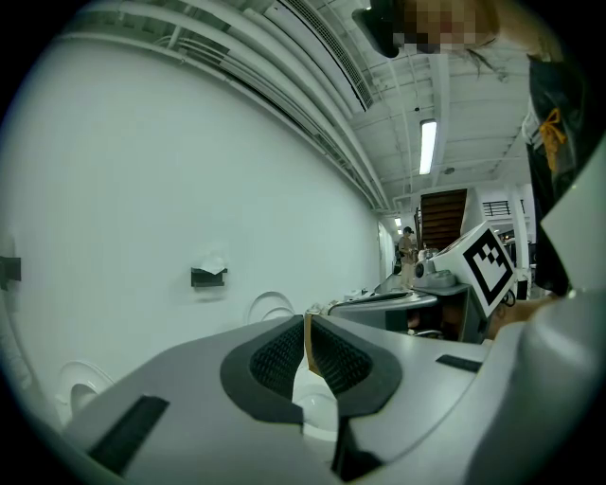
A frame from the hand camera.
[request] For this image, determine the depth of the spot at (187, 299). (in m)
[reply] 0.59 m
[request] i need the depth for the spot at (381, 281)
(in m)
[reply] 4.19 m
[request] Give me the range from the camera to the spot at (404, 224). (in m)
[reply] 4.72 m
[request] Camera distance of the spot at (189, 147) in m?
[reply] 0.61 m
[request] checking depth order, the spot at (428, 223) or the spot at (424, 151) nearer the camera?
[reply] the spot at (424, 151)
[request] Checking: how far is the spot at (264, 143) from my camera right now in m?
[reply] 1.06 m
